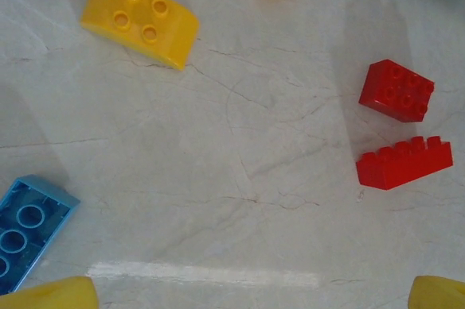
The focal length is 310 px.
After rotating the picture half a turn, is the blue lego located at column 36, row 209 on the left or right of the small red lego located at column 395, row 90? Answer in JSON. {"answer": "right"}
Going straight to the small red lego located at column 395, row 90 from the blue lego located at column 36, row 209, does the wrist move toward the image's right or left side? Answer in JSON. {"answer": "right"}
